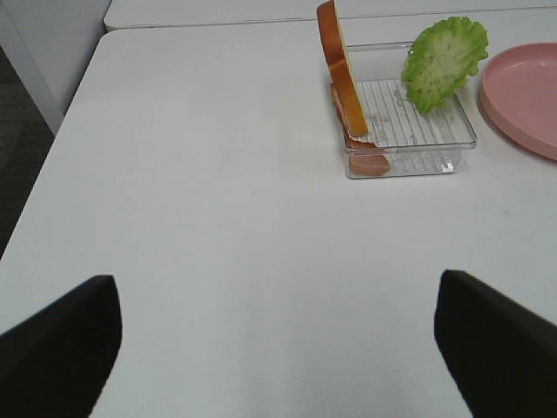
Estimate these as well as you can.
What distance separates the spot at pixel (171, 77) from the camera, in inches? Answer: 24.0
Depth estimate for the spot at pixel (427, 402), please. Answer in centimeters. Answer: 32.5
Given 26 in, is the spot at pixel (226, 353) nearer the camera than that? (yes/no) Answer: yes
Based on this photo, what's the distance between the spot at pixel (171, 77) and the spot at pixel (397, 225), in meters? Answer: 0.379
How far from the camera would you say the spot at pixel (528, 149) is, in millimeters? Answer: 492
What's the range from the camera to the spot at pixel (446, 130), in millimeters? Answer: 517
